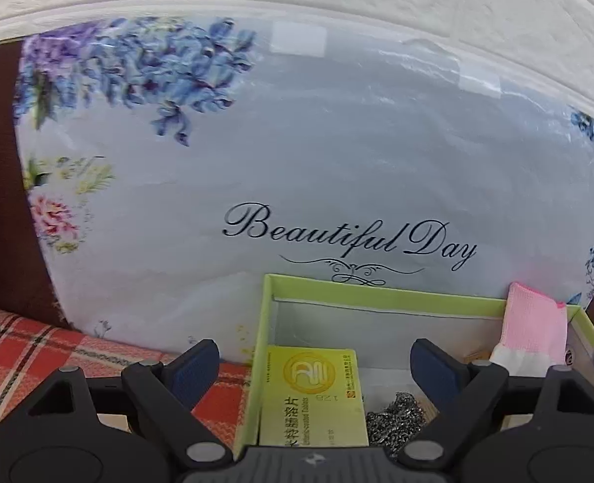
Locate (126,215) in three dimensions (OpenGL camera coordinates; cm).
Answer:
(-11.5, 1.8, -23.0)

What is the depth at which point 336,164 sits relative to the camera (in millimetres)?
211

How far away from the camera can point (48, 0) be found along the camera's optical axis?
0.174m

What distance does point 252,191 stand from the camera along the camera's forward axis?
8.68 inches

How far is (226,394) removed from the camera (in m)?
0.265

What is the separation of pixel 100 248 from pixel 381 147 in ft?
0.672

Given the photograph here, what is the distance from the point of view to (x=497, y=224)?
0.228 m

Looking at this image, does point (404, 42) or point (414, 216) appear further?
point (414, 216)

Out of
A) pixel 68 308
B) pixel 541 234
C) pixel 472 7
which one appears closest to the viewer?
pixel 472 7

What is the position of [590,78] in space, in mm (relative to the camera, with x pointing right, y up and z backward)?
(215, 125, -189)

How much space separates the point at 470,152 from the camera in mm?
205

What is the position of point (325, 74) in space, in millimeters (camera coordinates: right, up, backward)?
(14, 91, -186)

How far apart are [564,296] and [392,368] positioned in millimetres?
169

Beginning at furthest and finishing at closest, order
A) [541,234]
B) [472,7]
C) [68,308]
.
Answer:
[68,308] > [541,234] > [472,7]

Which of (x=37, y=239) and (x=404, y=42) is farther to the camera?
(x=37, y=239)

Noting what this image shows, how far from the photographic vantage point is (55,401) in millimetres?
75

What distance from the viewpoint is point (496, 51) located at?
7.54 inches

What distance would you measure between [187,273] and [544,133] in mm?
262

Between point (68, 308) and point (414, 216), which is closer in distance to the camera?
point (414, 216)

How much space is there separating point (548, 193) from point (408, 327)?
14.5 centimetres

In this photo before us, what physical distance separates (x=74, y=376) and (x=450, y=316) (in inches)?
9.95

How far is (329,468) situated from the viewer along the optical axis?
0.055 metres

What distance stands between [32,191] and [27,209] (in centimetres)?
2.1
